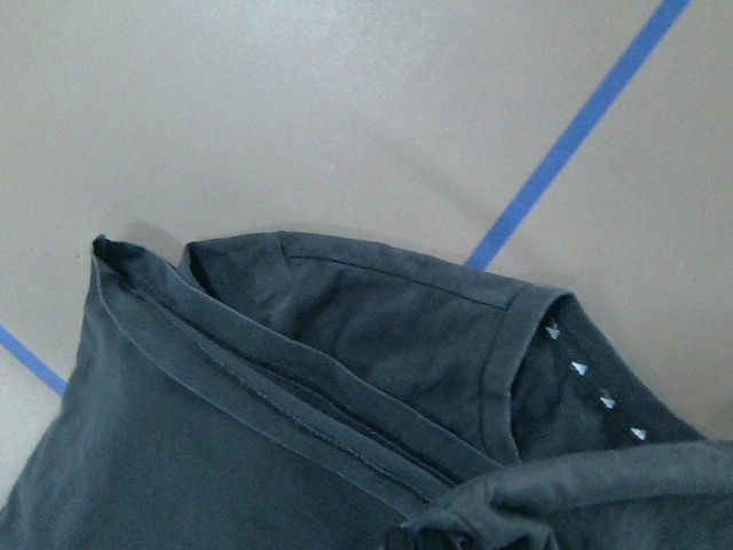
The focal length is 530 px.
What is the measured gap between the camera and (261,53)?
27.7 centimetres

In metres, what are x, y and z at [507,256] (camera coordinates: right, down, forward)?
(0.069, -0.008, 0.260)

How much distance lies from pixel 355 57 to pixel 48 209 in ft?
0.650

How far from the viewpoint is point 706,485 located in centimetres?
21.2

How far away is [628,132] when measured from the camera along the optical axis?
9.66 inches

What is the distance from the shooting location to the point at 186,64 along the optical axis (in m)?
0.285

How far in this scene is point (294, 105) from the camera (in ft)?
0.904

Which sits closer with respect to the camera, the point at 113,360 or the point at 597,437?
the point at 597,437

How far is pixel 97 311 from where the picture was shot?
307mm

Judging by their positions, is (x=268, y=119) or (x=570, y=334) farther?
(x=268, y=119)

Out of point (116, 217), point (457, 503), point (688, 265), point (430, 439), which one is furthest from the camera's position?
point (116, 217)

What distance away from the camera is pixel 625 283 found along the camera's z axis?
0.249 m

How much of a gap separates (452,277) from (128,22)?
0.224 m

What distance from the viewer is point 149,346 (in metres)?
0.292

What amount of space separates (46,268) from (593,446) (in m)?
0.316

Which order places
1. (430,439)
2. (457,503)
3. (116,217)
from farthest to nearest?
(116,217) → (430,439) → (457,503)

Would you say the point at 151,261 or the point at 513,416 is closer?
the point at 513,416

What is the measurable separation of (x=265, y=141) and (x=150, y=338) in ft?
0.409

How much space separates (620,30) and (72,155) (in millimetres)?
294

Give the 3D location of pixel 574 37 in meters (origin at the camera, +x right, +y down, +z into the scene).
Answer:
(0.096, -0.110, 0.247)

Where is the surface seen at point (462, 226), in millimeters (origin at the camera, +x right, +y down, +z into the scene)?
(47, -23, 263)

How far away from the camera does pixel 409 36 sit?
0.263m

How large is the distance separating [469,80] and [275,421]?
0.203 m
